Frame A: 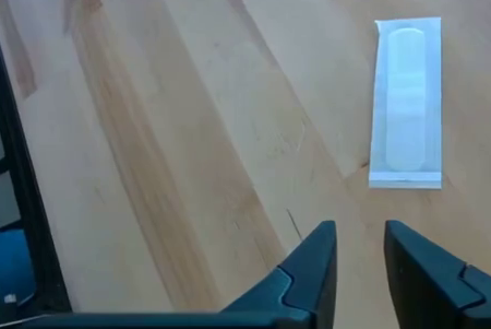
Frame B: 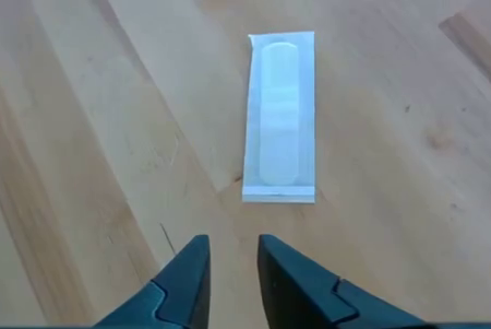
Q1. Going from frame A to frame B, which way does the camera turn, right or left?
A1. Right.

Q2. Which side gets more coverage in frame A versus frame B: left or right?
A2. Left.

